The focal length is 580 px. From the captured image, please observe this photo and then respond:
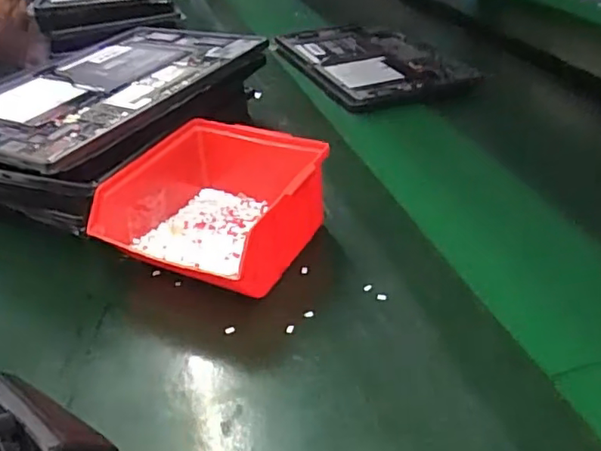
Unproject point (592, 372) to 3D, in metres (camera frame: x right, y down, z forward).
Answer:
(0.168, 0.085, 0.341)

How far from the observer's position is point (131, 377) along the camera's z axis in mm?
334

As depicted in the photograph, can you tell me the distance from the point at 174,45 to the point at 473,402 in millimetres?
425

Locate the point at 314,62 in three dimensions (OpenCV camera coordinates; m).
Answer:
(0.018, -0.207, 0.738)

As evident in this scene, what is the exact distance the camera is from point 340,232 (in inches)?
17.84

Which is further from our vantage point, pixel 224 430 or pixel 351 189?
pixel 351 189

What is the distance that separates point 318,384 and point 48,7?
2.121 ft

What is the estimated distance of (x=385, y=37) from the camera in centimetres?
79.8

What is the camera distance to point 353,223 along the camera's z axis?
18.13 inches

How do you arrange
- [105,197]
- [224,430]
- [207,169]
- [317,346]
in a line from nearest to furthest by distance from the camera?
[224,430]
[317,346]
[105,197]
[207,169]

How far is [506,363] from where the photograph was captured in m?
0.340

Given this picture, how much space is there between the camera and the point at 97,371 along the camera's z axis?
340 millimetres

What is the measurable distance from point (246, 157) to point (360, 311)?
0.518 ft

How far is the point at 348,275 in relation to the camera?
0.408 m

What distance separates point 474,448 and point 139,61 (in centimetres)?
42.2

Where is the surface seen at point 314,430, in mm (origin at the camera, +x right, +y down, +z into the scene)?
(7, 106, 304)

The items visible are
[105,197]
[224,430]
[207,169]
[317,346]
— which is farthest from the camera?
[207,169]

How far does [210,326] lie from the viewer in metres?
0.367

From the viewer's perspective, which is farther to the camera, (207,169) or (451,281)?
(207,169)

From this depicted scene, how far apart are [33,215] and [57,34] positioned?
0.387 metres

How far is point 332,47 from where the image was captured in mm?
784

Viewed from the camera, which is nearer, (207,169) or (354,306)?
(354,306)

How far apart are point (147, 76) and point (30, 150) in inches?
5.26
